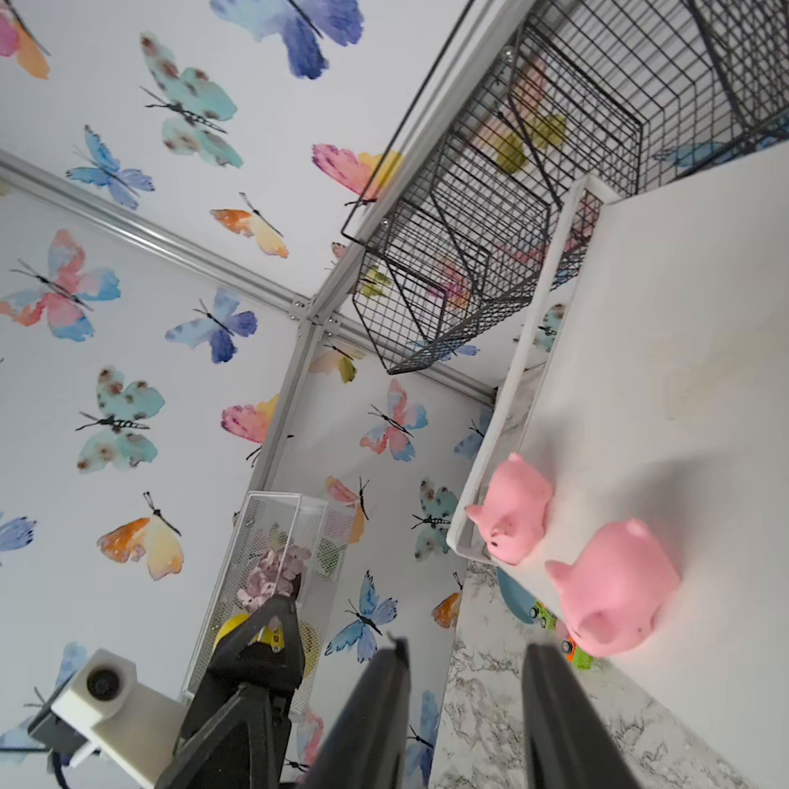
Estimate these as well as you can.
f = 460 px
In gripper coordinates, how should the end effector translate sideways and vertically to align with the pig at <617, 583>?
53 mm to the right, then 28 mm down.
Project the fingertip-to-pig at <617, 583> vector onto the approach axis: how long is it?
Around 52 mm.
